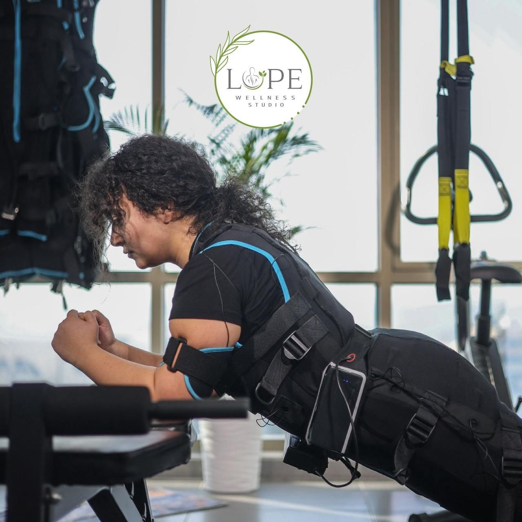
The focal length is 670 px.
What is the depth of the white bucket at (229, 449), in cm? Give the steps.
Edges: (230, 419), (229, 493)
True span ~ 30.6 cm
Apparent span = sqrt((230 - 229)**2 + (493 - 419)**2) = 74 px
Depth = focal length * true span / apparent span = 670 * 30.6 / 74 = 277.1 cm
